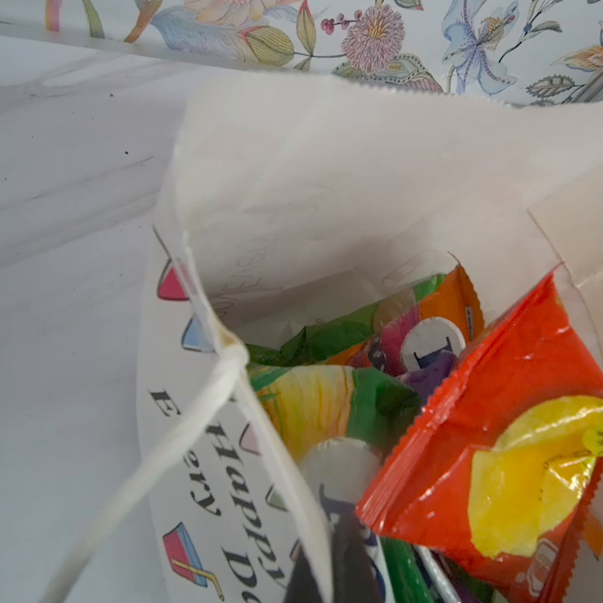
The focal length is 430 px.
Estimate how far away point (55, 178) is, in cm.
34.8
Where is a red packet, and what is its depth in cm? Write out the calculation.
Position in the image: (481, 490)
Edge pixels: (457, 562), (586, 349)
Span in the image = √((586 - 457)² + (562 - 349)²) = 249 px
Real span ≈ 6.9 cm
Depth = focal length · real span / span in the image = 430 · 6.9 / 249 = 11.9 cm
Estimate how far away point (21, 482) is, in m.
0.259
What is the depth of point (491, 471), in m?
0.118
